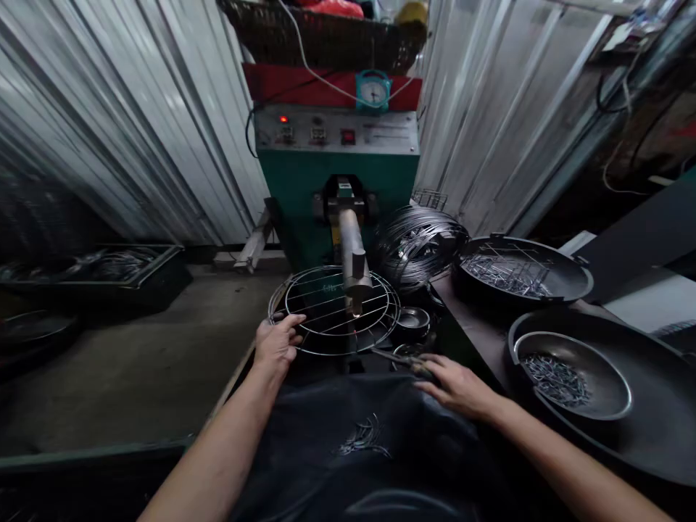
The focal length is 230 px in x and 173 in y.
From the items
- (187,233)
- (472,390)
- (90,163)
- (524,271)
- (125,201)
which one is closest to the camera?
(472,390)

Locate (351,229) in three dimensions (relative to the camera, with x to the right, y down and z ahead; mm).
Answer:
(10, -80, 444)

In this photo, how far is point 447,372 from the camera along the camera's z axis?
0.315 m

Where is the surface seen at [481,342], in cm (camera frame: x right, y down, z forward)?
(36.4, 29.5, 57.6)

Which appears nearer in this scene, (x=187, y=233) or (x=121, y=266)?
(x=121, y=266)

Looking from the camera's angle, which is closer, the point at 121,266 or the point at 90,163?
the point at 90,163

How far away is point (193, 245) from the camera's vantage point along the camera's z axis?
1509 mm

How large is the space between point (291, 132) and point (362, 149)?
15.1 cm

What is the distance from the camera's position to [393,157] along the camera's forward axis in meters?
0.522

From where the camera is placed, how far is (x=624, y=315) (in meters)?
1.348

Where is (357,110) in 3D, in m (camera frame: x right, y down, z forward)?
(0.023, -0.426, 0.505)

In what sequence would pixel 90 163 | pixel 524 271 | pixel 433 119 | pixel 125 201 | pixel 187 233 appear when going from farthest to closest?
pixel 187 233
pixel 125 201
pixel 90 163
pixel 433 119
pixel 524 271

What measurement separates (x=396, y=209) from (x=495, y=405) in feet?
1.778

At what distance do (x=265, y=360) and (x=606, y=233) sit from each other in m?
2.162

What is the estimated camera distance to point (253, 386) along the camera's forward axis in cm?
31.4

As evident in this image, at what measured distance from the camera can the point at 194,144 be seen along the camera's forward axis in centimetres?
103.3

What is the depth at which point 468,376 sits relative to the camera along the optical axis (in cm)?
31.2

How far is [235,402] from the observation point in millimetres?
298

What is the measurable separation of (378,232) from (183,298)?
54.15 inches

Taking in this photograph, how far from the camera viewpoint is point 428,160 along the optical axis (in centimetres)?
110.0

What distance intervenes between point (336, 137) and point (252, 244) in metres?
0.351

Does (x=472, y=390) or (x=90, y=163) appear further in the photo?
(x=90, y=163)

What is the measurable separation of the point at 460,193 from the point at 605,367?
1202 millimetres
